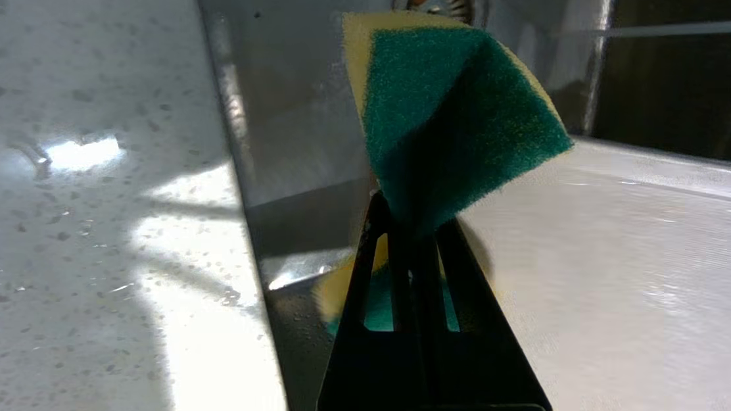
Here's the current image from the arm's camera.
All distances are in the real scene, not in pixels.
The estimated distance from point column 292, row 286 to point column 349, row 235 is 8.3 centimeters.
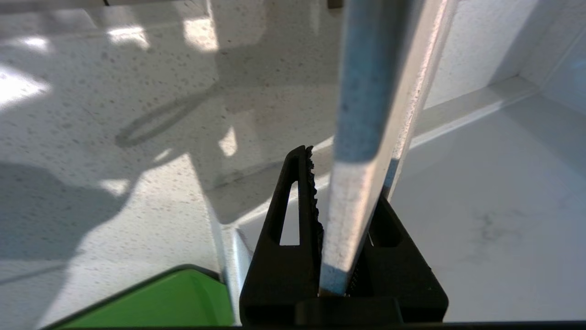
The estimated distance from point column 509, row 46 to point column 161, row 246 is 56.2 centimeters.
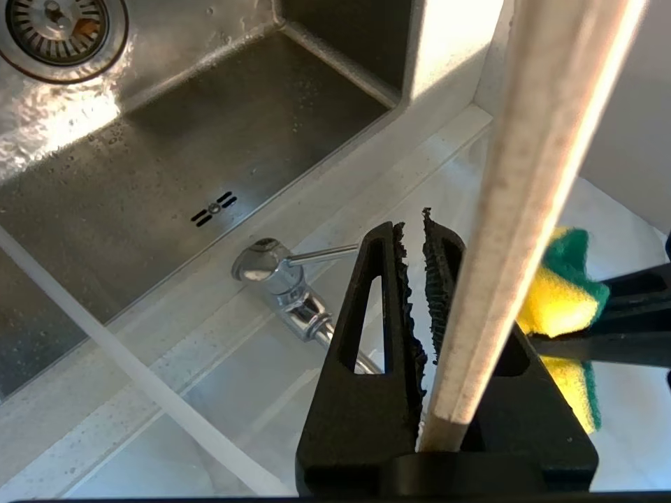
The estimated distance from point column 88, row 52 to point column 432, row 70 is 36.4 centimeters.
